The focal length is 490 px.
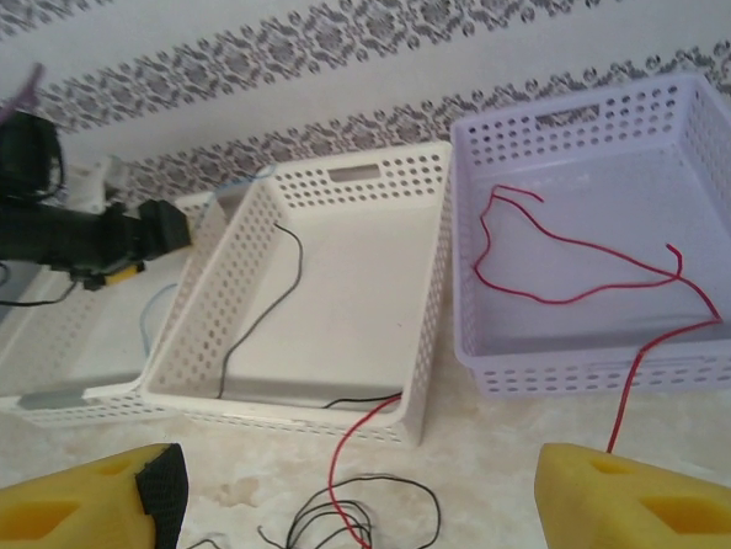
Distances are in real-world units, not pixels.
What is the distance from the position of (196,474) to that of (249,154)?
424 mm

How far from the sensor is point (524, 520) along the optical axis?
0.348m

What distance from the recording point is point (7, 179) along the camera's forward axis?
14.47 inches

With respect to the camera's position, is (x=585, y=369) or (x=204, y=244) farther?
(x=204, y=244)

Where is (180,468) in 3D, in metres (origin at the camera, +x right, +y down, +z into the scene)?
(-0.036, 0.038, 0.092)

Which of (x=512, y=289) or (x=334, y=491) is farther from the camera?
(x=512, y=289)

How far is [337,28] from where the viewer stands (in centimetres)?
53.1

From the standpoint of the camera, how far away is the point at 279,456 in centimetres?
44.1

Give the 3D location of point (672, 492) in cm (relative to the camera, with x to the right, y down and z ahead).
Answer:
(4.5, 3.2, 7.1)

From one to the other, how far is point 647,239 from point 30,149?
0.557 meters

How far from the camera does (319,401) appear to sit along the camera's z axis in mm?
464

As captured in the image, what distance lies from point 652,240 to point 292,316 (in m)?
0.380

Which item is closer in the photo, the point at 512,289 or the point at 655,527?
the point at 655,527

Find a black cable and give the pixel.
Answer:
(257,323)

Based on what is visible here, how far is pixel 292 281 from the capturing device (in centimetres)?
58.9

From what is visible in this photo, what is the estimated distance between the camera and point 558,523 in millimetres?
85

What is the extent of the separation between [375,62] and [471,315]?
1.023 ft

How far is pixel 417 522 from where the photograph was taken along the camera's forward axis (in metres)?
0.368
